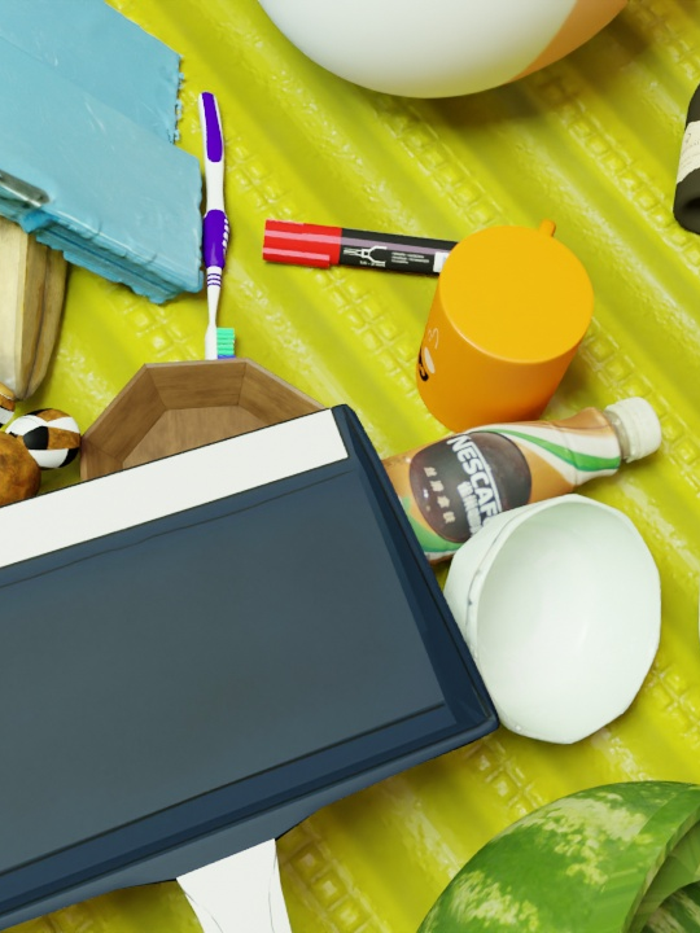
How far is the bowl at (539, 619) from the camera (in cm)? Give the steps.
Edges: (564, 495), (564, 745)
Physical span ≈ 12.2 cm
Apparent span = 745 - 495 = 250 px
Focal length ≈ 1190 px
Distance = focal length * physical span / apparent span = 1190 * 12.2 / 250 = 58.1 cm
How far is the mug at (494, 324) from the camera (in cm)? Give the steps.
Edges: (504, 225), (504, 421)
Physical span ≈ 10.4 cm
Apparent span = 421 - 225 = 196 px
Distance = focal length * physical span / apparent span = 1190 * 10.4 / 196 = 63.1 cm
